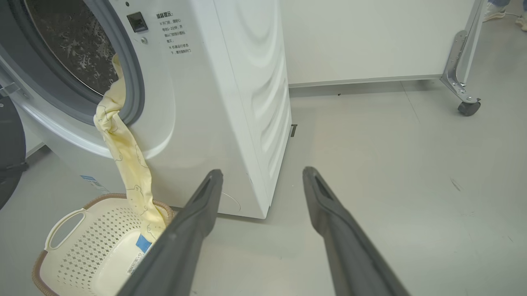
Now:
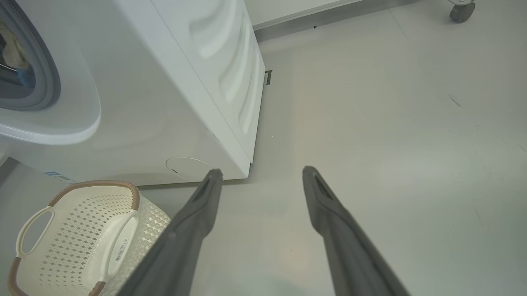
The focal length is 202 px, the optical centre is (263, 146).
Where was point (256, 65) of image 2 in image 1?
[286, 120]
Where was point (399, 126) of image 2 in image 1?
[405, 199]
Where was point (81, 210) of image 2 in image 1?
[108, 218]
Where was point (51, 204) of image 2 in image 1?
[85, 207]
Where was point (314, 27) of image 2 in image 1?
[338, 94]
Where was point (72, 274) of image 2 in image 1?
[84, 276]
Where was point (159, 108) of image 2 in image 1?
[217, 152]
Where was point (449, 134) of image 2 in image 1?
[448, 215]
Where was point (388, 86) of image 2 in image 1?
[398, 160]
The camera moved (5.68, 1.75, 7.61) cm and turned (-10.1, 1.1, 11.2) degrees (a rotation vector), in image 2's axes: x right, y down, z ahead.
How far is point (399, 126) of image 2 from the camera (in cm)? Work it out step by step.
Same point in image 1: (405, 199)
Lens distortion: small
Corrected for the turn = (405, 199) rotated by (10.1, -1.1, -11.2) degrees = (401, 135)
Parallax in y = 135 - 126 = 9 px, too small to triangulate
Depth by eye ≈ 45.1 cm
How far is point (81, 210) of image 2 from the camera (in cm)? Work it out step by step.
Same point in image 1: (108, 218)
Lens distortion: too large to triangulate
Depth by eye ≈ 48.4 cm
